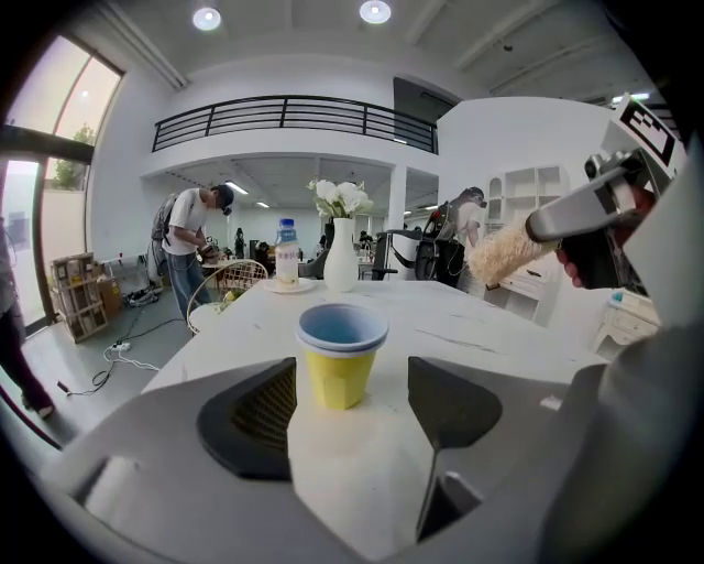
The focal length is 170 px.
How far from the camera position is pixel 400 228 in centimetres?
292.8

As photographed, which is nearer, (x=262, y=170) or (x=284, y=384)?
(x=284, y=384)

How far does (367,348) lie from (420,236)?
2.24 metres

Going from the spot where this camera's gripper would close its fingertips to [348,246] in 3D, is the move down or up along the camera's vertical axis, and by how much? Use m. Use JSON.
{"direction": "up", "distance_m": 0.143}

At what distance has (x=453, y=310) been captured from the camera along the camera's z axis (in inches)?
14.40

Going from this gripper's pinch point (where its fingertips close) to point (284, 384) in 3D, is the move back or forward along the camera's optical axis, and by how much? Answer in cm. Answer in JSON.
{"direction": "back", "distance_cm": 4.1}

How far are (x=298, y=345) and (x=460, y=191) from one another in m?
3.17

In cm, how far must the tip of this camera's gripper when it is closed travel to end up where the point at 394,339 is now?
15.2

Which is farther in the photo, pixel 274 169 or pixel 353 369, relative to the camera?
pixel 274 169

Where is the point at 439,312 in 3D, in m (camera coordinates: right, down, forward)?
(0.205, 0.078, 0.353)

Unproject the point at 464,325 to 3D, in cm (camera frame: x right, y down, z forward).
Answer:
(22.9, 9.4, 28.8)

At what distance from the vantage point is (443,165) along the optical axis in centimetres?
256.4

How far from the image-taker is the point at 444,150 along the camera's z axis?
246.0 cm

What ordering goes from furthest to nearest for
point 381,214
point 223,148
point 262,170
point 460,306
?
point 381,214 → point 262,170 → point 223,148 → point 460,306

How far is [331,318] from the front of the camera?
0.14 m

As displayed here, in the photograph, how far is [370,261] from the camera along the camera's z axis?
3.02 metres

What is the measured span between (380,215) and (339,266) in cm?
482.5

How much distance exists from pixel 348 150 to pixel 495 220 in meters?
2.46

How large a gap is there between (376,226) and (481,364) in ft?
16.66

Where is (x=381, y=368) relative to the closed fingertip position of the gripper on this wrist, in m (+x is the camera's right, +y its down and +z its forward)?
(0.028, 0.053, 0.071)

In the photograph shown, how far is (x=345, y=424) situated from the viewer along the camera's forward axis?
0.11 m

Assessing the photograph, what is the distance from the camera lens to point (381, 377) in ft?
0.55

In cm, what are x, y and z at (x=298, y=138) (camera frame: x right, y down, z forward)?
(-85.5, -231.5, 218.0)

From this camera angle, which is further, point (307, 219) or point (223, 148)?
point (307, 219)

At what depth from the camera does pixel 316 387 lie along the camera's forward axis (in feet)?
0.40

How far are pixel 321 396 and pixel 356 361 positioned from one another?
53 millimetres

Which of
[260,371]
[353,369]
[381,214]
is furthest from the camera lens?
[381,214]
